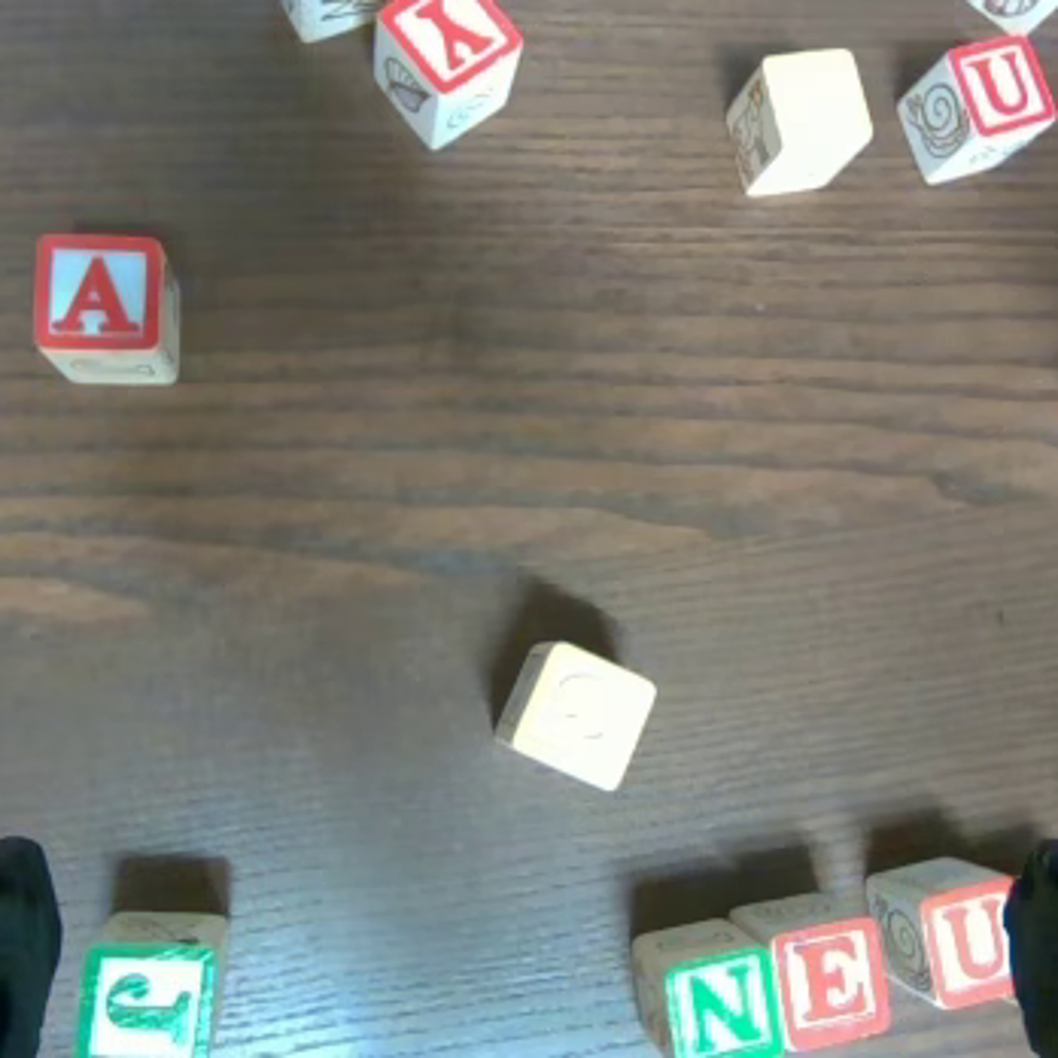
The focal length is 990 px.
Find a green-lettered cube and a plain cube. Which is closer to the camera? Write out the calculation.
Green-lettered cube: at (703, 968), depth ≈ 25.1 cm
Plain cube: at (798, 117), depth ≈ 28.8 cm
Comparison: 25.1 < 28.8
Closer: green-lettered cube
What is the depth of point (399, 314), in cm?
29.0
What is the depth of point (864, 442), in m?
0.312
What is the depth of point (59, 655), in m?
0.263
